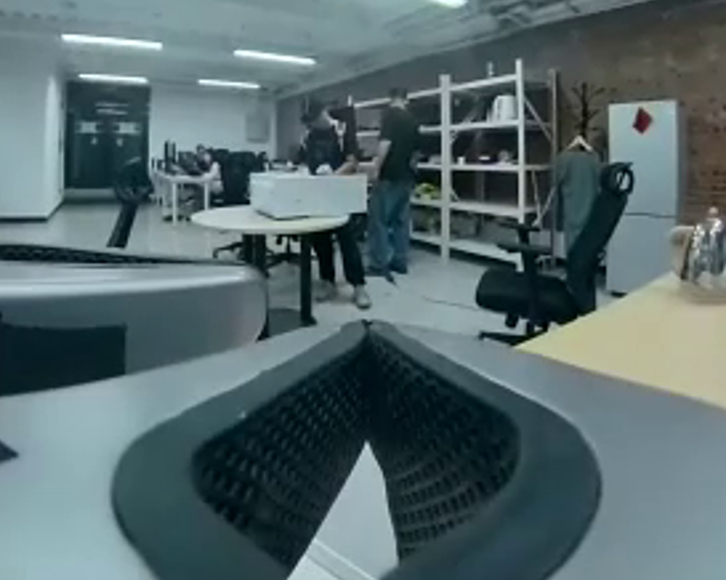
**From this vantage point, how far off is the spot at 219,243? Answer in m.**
4.87 m

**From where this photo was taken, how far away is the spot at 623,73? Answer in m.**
2.83 m

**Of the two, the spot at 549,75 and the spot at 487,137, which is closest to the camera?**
the spot at 549,75

